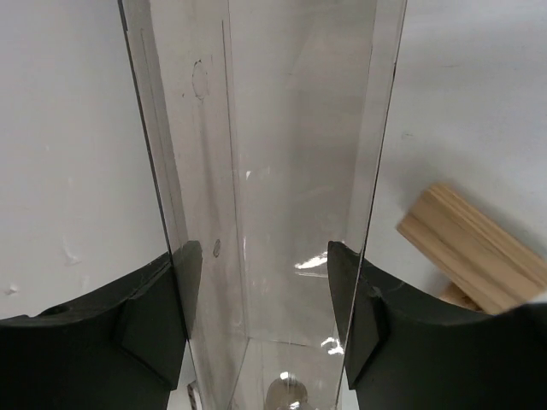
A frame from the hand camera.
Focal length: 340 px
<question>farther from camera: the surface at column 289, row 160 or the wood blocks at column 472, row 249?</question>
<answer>surface at column 289, row 160</answer>
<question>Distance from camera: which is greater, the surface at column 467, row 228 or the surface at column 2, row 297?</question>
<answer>surface at column 2, row 297</answer>
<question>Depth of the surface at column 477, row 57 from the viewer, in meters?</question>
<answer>0.134</answer>
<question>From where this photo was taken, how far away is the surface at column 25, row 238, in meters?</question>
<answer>0.342</answer>
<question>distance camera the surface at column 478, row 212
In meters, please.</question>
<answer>0.145</answer>
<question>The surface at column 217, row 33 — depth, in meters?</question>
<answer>0.148</answer>
